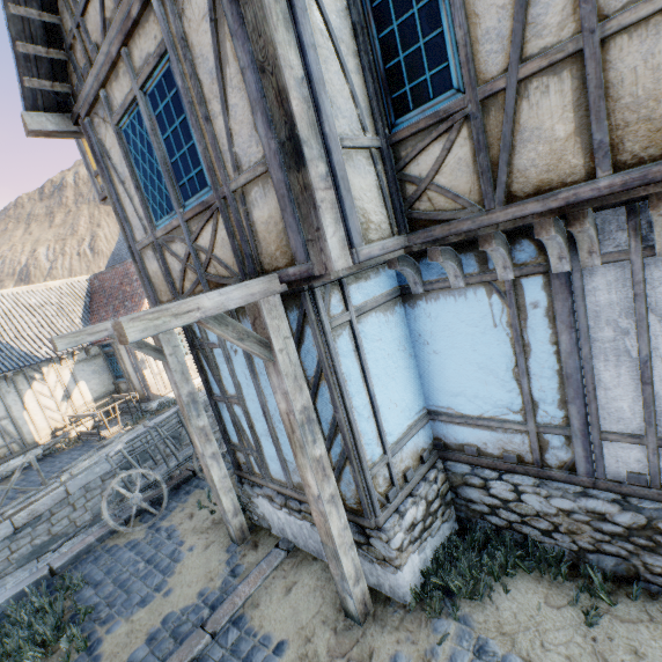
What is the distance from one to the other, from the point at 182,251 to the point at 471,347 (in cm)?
380

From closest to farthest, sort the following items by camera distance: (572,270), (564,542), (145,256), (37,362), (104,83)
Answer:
(572,270), (564,542), (104,83), (145,256), (37,362)

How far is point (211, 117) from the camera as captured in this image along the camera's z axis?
3.57 metres

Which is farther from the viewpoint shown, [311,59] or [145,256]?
[145,256]

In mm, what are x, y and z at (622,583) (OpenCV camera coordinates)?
(3104, 2720, 3989)

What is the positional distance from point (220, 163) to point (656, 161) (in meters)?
3.44

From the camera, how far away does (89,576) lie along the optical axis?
6.13m

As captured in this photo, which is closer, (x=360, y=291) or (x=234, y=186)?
(x=234, y=186)

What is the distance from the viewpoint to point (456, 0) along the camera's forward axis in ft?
9.91

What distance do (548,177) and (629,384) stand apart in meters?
2.13

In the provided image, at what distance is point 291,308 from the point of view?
4.01m

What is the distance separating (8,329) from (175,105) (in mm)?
15041

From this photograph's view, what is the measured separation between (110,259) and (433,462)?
901 inches

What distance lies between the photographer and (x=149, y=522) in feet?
23.5

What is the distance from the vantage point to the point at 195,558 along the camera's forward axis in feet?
19.5

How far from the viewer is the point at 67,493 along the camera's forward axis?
10215 millimetres

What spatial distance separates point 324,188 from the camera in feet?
10.3

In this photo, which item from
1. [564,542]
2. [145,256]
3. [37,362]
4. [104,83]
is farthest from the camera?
[37,362]

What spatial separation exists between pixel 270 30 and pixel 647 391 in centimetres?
442

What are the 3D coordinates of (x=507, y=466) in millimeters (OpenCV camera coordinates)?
(2181, 1705, 4635)

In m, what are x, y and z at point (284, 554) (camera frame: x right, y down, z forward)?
(-0.73, 3.43, 5.47)

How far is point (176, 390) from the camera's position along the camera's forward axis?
5500 mm

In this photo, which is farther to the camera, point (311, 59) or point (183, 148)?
point (183, 148)
